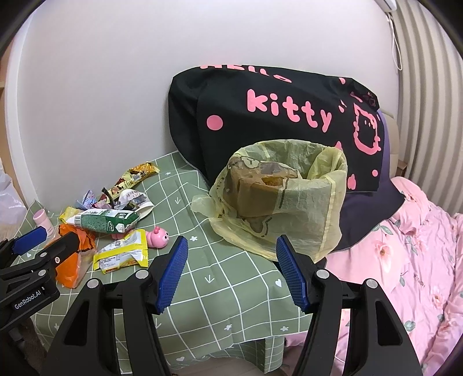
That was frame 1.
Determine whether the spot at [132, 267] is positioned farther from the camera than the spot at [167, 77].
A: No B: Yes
A
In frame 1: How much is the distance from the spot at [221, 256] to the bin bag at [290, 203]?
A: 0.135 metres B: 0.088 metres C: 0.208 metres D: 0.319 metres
A
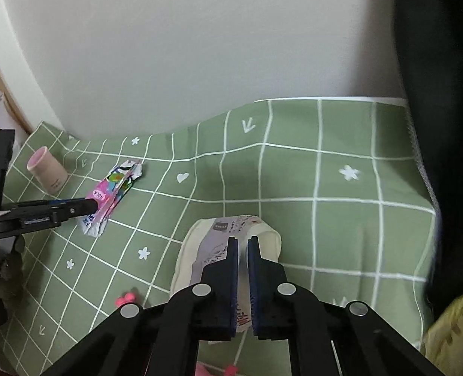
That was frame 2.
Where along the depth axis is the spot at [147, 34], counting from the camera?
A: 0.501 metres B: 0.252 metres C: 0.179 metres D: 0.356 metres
C
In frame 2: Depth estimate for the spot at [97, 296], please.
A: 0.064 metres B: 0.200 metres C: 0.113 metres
B
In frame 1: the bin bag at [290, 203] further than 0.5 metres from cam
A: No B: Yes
A
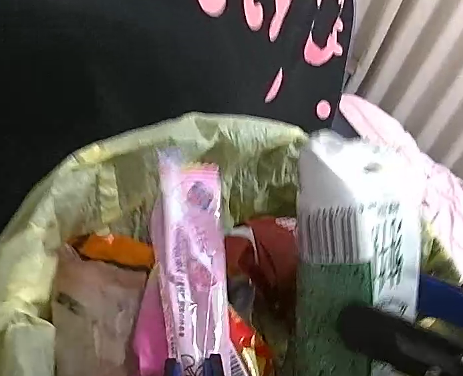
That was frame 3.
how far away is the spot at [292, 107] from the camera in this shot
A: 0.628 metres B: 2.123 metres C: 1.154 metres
A
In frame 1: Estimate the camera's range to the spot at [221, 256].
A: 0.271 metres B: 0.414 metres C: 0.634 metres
A
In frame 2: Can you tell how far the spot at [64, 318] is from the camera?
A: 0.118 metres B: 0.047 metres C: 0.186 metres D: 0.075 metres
C
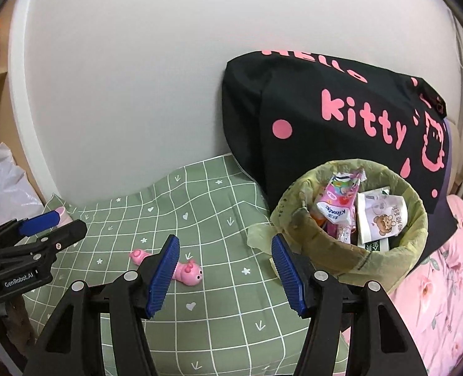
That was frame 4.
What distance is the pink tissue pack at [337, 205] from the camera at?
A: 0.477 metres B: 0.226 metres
B
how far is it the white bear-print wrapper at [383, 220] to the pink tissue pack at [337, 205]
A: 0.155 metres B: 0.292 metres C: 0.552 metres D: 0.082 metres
D
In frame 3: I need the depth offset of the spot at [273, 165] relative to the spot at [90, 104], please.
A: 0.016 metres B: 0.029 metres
B
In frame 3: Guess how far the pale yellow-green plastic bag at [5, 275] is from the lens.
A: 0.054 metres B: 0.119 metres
B
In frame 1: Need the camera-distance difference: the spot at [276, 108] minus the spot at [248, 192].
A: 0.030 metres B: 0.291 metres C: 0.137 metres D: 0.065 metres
C
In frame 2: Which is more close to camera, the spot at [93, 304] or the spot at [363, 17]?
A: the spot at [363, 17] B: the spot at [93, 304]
A
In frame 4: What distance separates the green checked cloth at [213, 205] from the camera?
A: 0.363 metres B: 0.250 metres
A
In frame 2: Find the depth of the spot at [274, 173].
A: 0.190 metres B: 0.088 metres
A
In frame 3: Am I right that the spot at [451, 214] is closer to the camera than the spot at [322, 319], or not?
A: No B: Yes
A
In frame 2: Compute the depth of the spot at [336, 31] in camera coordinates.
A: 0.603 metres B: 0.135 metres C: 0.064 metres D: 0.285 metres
B
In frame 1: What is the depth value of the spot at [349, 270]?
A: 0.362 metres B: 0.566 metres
A
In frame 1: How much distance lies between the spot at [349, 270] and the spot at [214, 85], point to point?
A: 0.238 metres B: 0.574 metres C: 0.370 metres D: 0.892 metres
B
